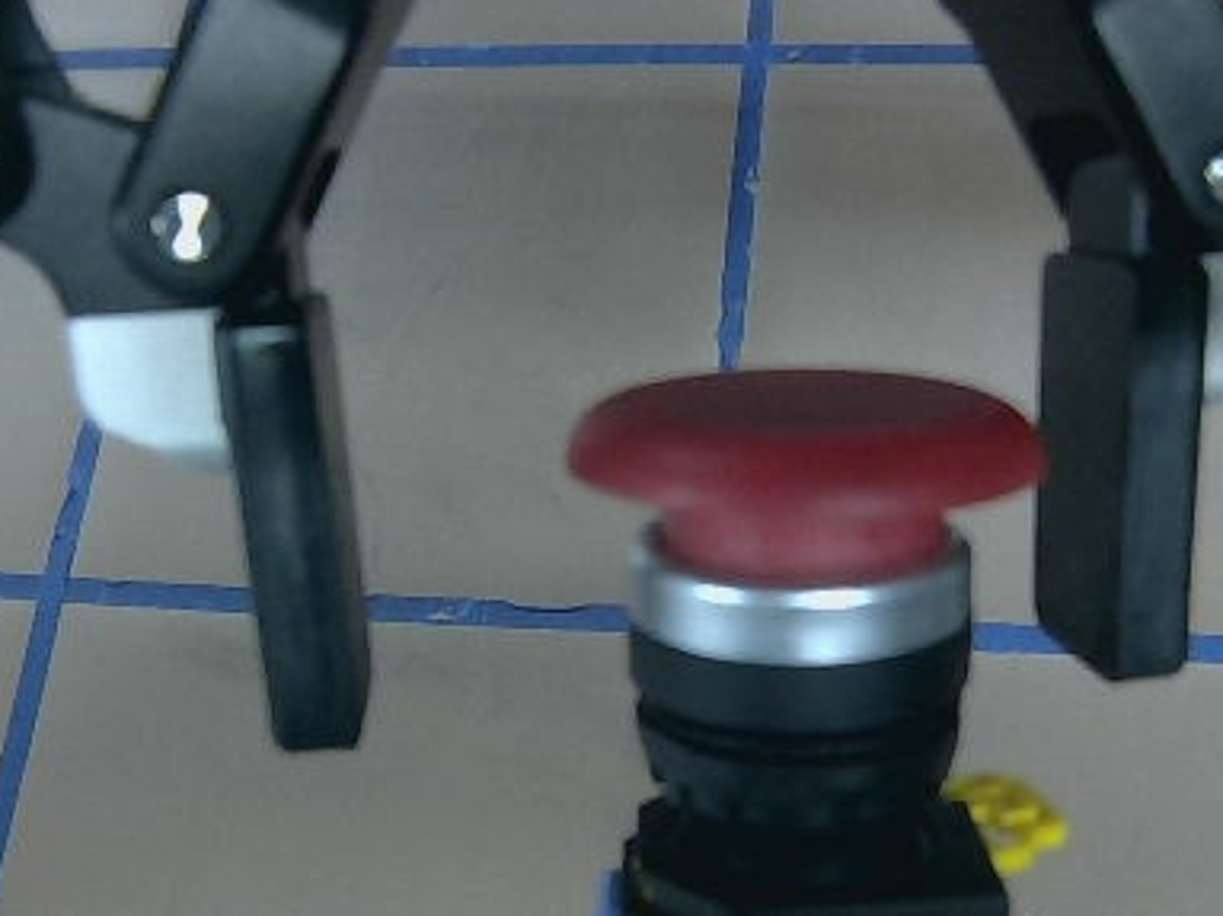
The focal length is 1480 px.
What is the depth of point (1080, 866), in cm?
46.5
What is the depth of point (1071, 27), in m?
0.121
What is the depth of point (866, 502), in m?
0.120
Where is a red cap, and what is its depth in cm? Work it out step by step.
Position in the image: (790, 477)
Opposite edges: (579, 478), (1039, 478)
Apparent size = 1039 - 579 = 460 px
Physical size: about 4.0 cm
Distance = focal length * physical size / apparent size = 1480 * 4.0 / 460 = 12.9 cm
